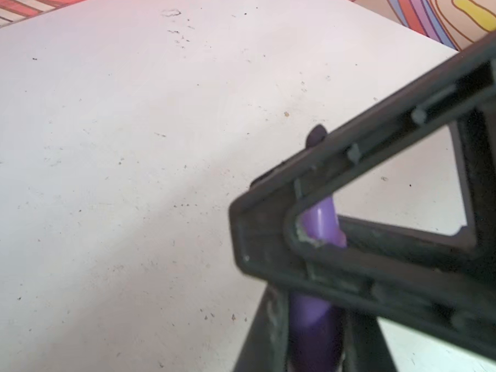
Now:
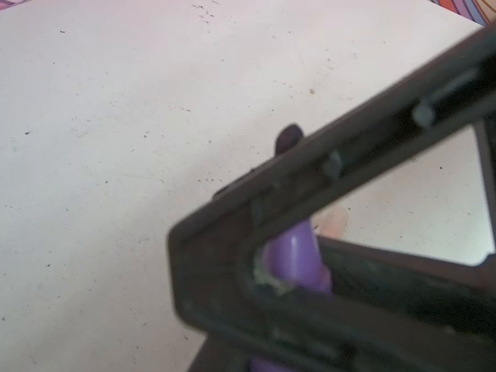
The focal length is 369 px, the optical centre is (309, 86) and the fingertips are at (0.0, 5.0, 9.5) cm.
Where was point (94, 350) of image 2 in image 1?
out of view
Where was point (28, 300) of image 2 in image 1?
out of view
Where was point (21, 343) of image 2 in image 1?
out of view
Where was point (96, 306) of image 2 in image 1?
[69, 338]
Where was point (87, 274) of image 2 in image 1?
[59, 306]
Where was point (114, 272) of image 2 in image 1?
[88, 302]
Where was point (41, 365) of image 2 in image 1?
out of view
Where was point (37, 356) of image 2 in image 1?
out of view
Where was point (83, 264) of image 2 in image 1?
[56, 295]
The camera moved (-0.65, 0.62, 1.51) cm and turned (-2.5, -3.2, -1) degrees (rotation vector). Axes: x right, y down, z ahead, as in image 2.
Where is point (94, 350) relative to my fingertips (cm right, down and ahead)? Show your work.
Same point in image 1: out of view, so can't triangulate
Estimated depth ≈ 23.9 cm
Right of the camera ≈ -14.0 cm
Down from the camera ≈ 16.0 cm
From the fingertips = (right, down, depth) − fingertips = (-14.0, 16.0, 23.9) − (0.0, 5.0, 9.5) = (-14.0, 11.0, 14.4) cm
Between the fingers? no
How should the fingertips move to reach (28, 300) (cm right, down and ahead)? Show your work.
Same point in image 1: out of view, so can't triangulate
Estimated depth ≈ 25.5 cm
Right of the camera ≈ -19.5 cm
Down from the camera ≈ 13.8 cm
From the fingertips = (right, down, depth) − fingertips = (-19.5, 13.8, 25.5) − (0.0, 5.0, 9.5) = (-19.5, 8.8, 16.0) cm
Between the fingers? no
